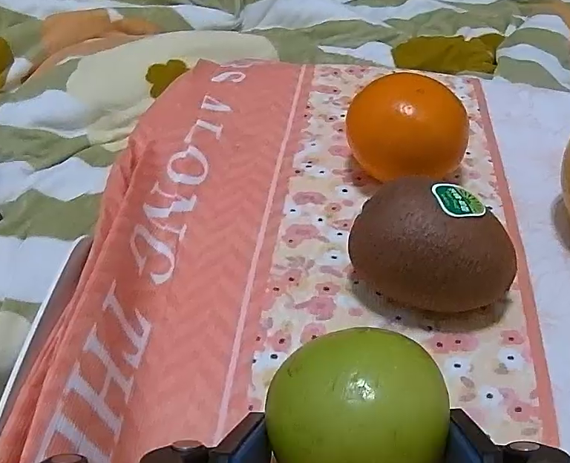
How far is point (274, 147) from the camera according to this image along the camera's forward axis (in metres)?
0.290

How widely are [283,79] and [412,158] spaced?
0.426 feet

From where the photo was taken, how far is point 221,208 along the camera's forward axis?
10.10 inches

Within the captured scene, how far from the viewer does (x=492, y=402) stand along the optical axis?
0.177 m

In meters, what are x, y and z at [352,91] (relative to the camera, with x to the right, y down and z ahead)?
(0.040, -0.087, 0.335)

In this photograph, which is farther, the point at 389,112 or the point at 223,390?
the point at 389,112

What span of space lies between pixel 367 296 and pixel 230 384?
64 mm

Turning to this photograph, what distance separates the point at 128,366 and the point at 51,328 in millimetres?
33

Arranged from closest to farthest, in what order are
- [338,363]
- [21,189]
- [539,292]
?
[338,363]
[539,292]
[21,189]

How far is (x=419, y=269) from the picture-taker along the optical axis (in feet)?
0.621

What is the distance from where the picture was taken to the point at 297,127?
30.3 cm

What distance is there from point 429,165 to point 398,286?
74 mm

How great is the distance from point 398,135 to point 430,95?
0.089ft

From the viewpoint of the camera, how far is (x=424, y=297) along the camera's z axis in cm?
19.3

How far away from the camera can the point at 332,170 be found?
0.905ft

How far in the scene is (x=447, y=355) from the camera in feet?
0.633

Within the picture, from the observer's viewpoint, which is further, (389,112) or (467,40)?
(467,40)

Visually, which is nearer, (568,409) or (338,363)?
(338,363)

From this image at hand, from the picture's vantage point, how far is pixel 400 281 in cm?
19.3

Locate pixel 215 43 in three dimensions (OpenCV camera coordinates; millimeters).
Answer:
(-99, -258, 729)

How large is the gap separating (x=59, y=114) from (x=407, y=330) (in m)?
0.605

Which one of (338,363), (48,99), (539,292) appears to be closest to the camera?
(338,363)

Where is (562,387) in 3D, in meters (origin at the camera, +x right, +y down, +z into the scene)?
(0.101, 0.056, 0.179)
